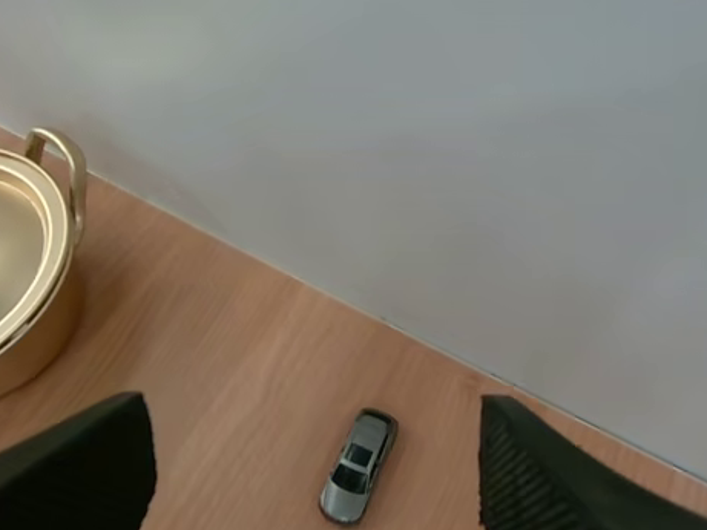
closer to camera (the car at (x=359, y=466) vs the surface at (x=134, y=261)) = the car at (x=359, y=466)
measured depth of the surface at (x=164, y=392) = 38.4 centimetres
Euclidean distance the surface at (x=655, y=322) to the car at (x=359, y=466) = 17.7 centimetres
depth to the surface at (x=78, y=474) = 9.2 centimetres
depth reading for the surface at (x=655, y=322) = 25.3 centimetres
range to the surface at (x=401, y=58) = 21.2 centimetres
the surface at (x=146, y=302) range from camera = 41.9 centimetres
